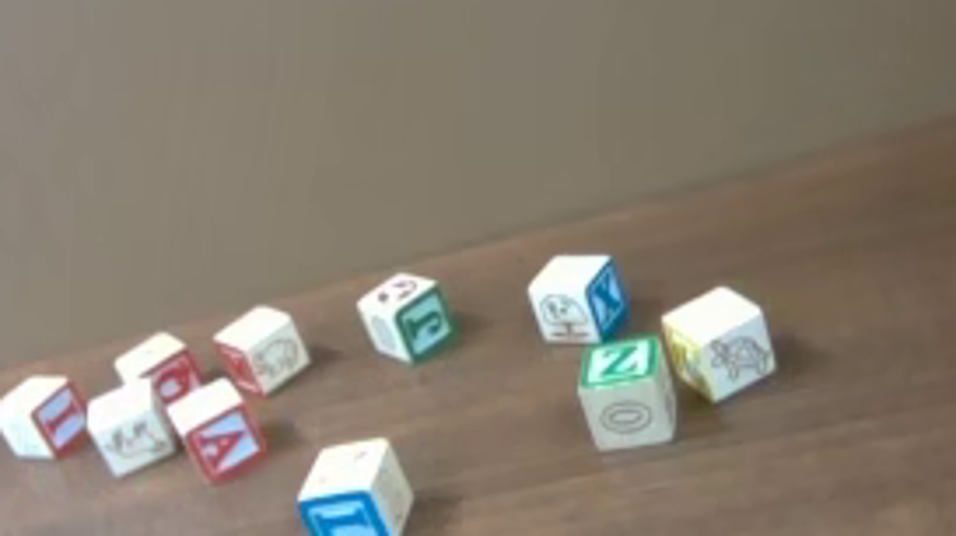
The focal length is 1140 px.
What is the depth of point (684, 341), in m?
0.447
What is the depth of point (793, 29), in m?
0.601
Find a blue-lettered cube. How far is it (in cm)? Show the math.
Pixel: (351, 502)
Edges: (299, 509), (413, 492)
Size in the image = sqrt((413 - 299)^2 + (509 - 492)^2) = 115 px
Actual size: about 4.3 cm
Distance from the camera = focal length * actual size / size in the image = 1140 * 4.3 / 115 = 42.6 cm
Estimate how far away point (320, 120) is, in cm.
62.6
